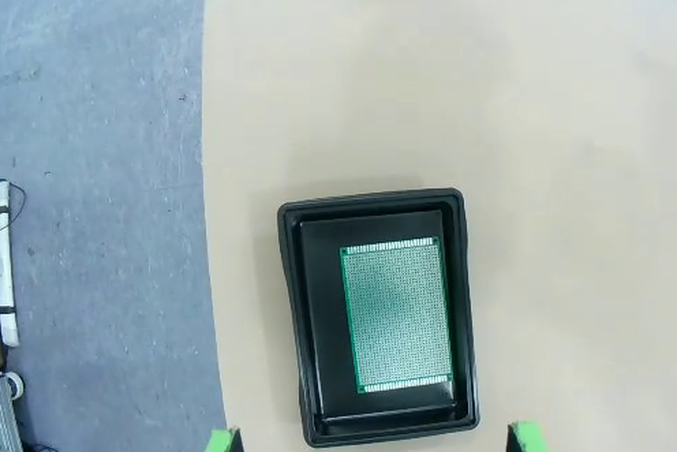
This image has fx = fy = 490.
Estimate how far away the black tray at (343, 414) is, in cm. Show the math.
Real size ≈ 19.0 cm
Opposite edges: (369, 194), (392, 439)
Apparent size = √((392 - 369)² + (439 - 194)²) = 246 px
Depth = focal length · real size / apparent size = 490 · 19.0 / 246 = 37.8 cm
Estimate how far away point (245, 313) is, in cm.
38.8
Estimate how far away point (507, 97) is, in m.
0.391
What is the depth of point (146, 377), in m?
1.263
